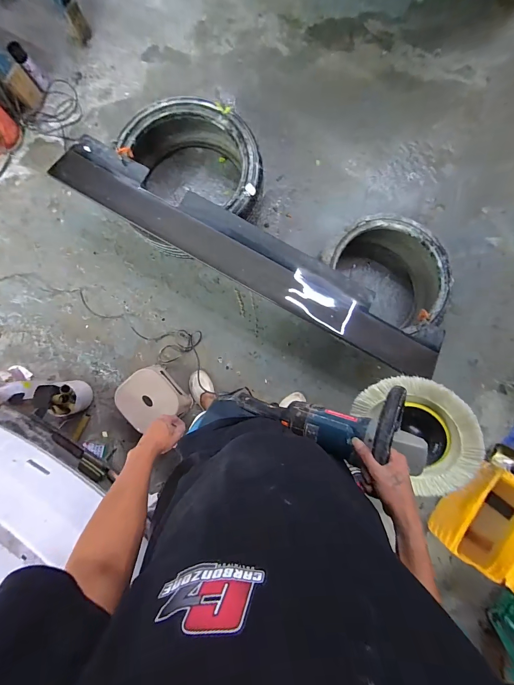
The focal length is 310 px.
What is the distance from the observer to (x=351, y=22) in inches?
67.59

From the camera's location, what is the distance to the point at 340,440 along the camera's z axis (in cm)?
60.0

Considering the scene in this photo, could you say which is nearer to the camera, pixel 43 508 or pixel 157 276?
pixel 43 508

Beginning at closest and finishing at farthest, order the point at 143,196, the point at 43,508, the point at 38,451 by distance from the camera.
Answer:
the point at 43,508 < the point at 38,451 < the point at 143,196

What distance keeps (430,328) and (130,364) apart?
54.07 inches

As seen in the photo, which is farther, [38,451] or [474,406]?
[474,406]

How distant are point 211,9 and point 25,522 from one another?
2.56 metres

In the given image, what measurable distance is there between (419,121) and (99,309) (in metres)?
2.05

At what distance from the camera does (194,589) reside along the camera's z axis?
0.702 ft

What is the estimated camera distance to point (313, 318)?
141.3cm

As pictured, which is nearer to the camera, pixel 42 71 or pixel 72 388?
pixel 72 388

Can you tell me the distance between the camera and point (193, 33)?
172.4 cm

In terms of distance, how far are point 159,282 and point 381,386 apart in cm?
121.0

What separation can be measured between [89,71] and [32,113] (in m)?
0.39

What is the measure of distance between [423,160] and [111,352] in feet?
6.34

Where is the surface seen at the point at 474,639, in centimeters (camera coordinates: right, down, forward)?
(93.4, 127.9, 131.4)

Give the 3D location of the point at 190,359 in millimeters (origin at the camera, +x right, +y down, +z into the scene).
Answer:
(-324, 83, 1500)

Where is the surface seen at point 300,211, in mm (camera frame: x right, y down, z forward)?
(229, -693, 1618)

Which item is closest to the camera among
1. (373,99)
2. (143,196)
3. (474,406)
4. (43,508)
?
(43,508)

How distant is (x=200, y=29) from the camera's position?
5.621ft

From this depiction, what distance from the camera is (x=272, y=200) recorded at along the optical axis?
1.61 meters

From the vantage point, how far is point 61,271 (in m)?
1.52

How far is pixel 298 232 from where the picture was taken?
161.4 centimetres
